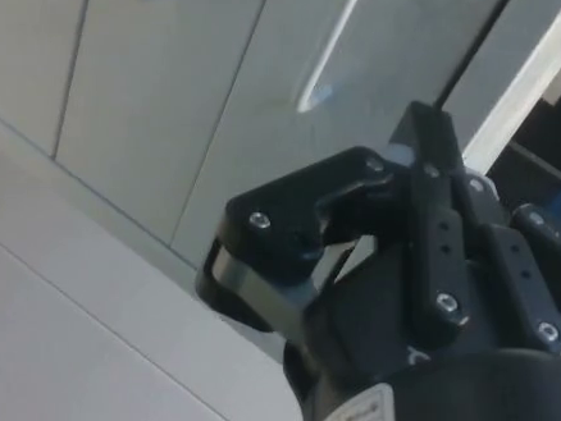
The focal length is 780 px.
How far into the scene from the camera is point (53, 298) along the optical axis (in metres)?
1.219

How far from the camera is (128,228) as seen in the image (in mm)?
401

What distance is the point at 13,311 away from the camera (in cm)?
120.7

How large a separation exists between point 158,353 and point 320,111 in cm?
94.3

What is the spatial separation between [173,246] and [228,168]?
0.063m

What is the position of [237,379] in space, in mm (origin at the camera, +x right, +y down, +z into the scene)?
(-66, 260, 1190)

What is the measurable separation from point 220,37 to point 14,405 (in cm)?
97.3

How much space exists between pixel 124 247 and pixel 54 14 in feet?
3.008

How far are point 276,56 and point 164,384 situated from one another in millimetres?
940

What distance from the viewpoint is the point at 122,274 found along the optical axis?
124.1cm

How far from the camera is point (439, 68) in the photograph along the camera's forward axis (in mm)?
279

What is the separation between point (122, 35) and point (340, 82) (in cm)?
10.6

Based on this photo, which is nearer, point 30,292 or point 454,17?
point 454,17

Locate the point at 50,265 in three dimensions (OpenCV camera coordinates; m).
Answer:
(-0.359, 0.087, 1.239)

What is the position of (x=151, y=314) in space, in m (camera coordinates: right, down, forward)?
(-0.201, 0.163, 1.223)

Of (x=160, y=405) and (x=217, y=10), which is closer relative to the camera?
(x=217, y=10)

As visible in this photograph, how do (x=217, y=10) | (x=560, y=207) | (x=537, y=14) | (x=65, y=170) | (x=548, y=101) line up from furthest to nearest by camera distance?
(x=560, y=207)
(x=548, y=101)
(x=65, y=170)
(x=217, y=10)
(x=537, y=14)

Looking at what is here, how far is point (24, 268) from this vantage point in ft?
4.054

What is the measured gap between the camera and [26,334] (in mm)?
1195

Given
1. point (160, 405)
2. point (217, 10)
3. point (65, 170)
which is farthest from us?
point (160, 405)

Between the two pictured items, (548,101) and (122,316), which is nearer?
(122,316)

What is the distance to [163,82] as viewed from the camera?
1.142 feet

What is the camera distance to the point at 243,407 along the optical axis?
1172 millimetres
